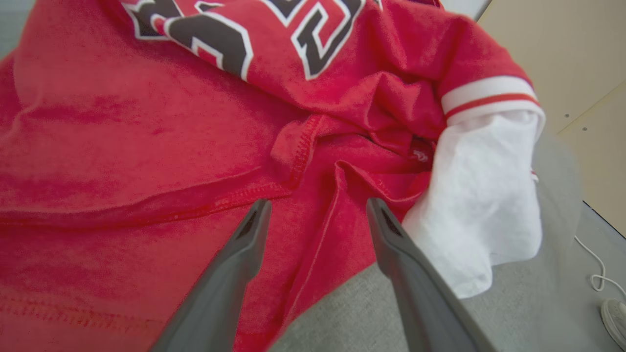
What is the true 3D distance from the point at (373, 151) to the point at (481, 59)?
2.6 inches
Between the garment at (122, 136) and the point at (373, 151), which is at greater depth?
the point at (373, 151)
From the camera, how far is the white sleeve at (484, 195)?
4.1 inches
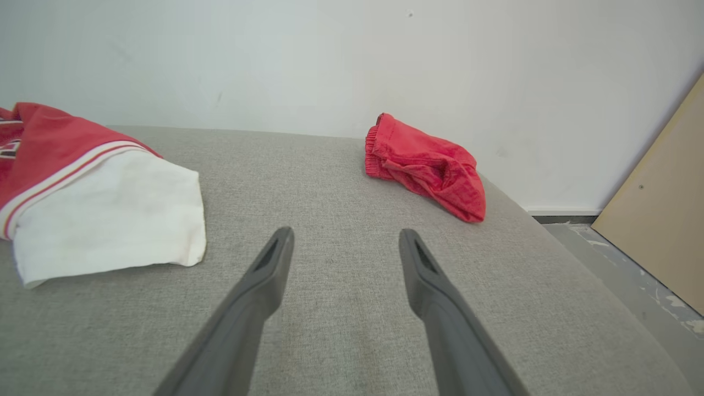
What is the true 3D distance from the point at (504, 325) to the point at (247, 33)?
24.1 inches
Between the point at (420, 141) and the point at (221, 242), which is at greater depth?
the point at (420, 141)
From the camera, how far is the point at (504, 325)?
7.8 inches
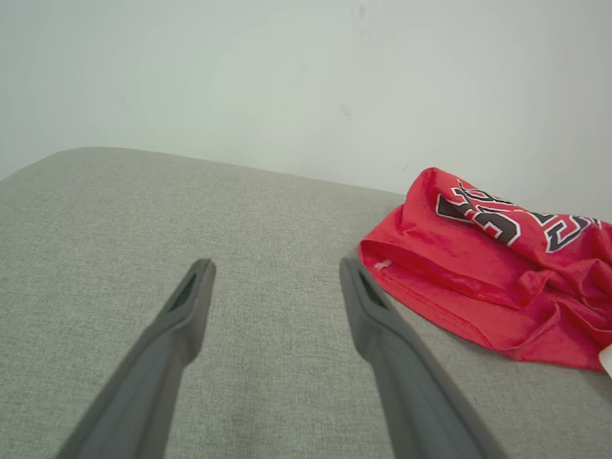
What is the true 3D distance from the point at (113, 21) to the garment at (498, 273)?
27.2 inches
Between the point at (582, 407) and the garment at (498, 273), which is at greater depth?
the garment at (498, 273)
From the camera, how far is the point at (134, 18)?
20.5 inches
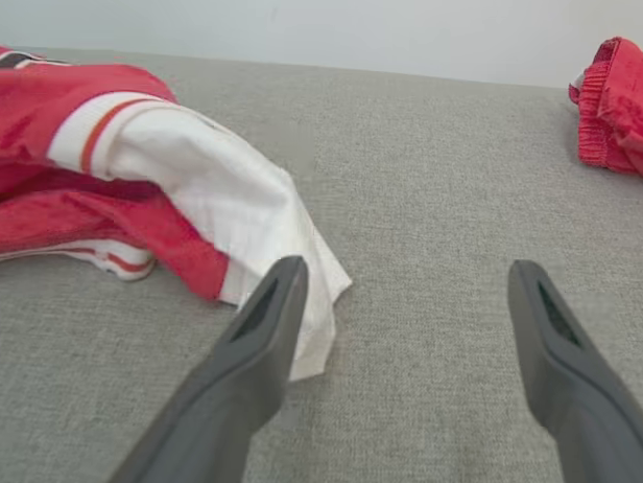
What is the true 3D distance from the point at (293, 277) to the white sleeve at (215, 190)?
3.4 inches
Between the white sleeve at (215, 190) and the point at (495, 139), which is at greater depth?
the point at (495, 139)
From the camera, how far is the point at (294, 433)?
6.6 inches
